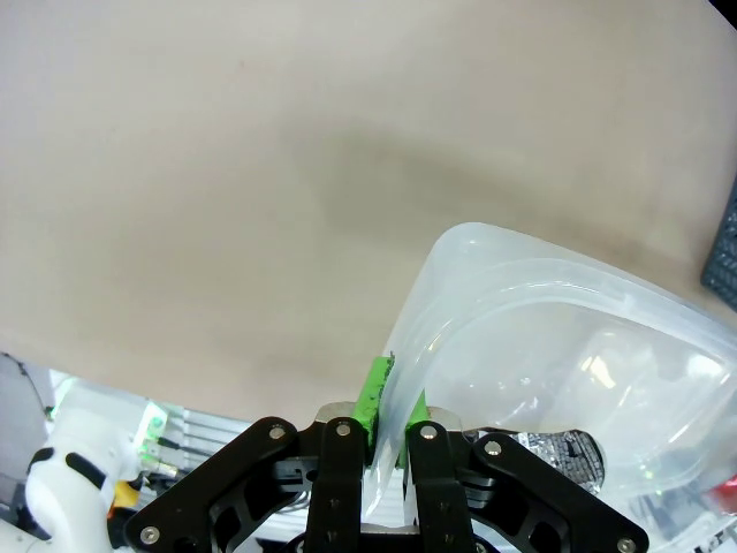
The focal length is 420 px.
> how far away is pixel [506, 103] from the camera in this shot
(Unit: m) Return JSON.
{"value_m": 0.307}
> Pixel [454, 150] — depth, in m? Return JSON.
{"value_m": 0.320}
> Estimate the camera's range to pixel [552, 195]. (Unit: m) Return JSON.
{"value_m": 0.344}
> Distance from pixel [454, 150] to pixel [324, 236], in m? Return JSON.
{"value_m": 0.127}
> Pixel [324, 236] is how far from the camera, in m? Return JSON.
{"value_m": 0.340}
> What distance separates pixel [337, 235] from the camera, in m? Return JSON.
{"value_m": 0.342}
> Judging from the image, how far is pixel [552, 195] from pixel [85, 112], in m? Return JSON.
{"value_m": 0.411}
